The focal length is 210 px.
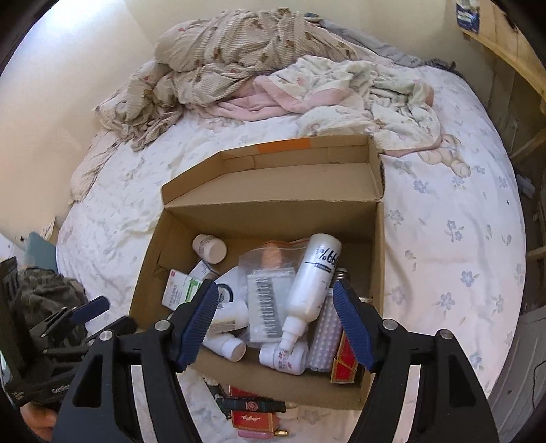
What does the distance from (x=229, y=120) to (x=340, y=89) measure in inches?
13.18

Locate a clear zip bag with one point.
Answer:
[270, 293]

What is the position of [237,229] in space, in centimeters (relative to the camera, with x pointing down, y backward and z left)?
(0.3, -28.7, 5.1)

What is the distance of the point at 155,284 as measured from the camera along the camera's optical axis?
0.256 m

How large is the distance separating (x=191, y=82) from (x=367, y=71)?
57.5cm

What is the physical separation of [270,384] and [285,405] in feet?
0.178

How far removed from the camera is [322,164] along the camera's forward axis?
345 millimetres

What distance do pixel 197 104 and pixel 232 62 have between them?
0.188 meters

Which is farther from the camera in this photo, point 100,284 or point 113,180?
point 113,180

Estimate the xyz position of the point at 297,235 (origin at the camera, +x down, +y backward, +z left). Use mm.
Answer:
(11, -265, -30)

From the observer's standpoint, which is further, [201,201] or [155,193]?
[155,193]

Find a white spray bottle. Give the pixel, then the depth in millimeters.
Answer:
(312, 283), 207 millimeters

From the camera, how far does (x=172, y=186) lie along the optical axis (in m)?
0.295

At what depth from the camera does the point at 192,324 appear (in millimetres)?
77

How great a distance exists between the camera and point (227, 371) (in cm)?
17.5

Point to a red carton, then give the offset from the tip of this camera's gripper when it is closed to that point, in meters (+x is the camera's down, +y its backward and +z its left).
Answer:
(345, 361), offset (0.091, -0.032, -0.066)

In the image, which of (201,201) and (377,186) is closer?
(377,186)

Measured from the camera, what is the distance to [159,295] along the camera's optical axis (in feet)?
0.853

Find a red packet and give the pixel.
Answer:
(254, 417)

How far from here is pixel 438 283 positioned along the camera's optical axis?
0.645ft

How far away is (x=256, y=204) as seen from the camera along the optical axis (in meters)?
0.224
